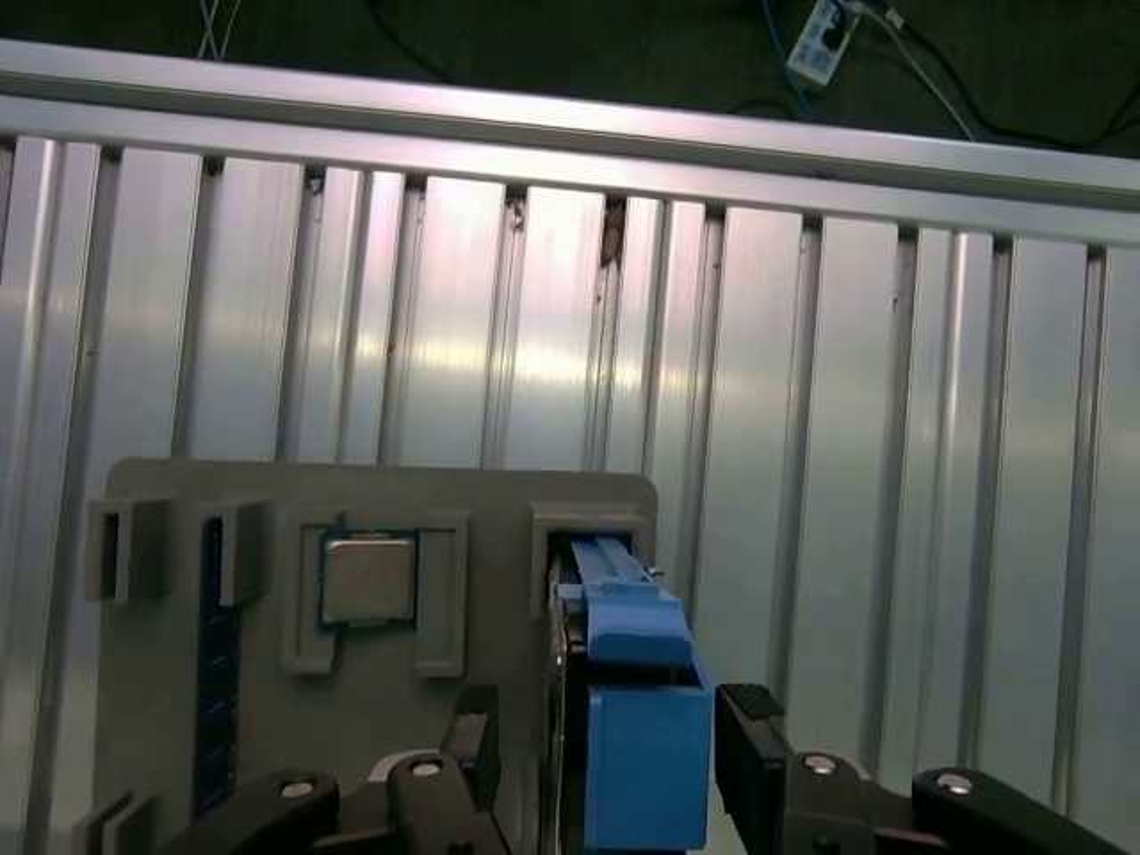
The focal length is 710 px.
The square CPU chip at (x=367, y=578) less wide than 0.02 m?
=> no
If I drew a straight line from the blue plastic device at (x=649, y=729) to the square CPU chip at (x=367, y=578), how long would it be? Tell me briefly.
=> ~0.164 m
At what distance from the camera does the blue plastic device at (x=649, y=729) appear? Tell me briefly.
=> 0.116 m from the camera.
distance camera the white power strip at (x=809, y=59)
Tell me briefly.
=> Depth: 1.141 m.
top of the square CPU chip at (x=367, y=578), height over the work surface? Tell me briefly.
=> It reaches 0.022 m.
